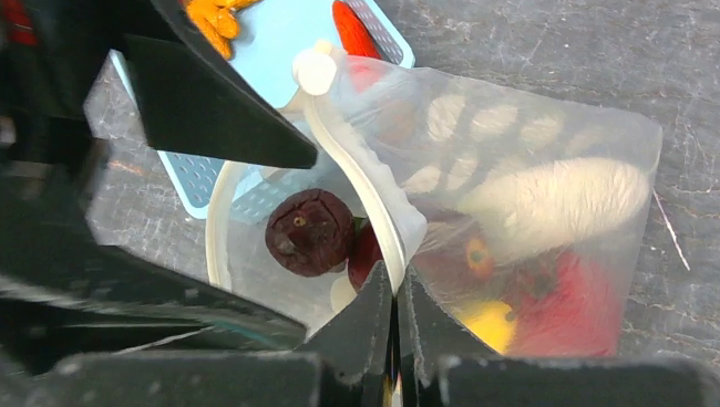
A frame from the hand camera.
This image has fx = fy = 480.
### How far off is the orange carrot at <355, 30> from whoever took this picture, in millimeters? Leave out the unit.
441

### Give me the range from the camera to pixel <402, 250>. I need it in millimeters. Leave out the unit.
130

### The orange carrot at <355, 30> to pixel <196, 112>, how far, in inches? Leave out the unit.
10.5

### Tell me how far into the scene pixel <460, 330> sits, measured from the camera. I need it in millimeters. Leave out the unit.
90

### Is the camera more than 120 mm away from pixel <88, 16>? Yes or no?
Yes

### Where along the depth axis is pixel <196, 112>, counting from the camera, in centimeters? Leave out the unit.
21.0

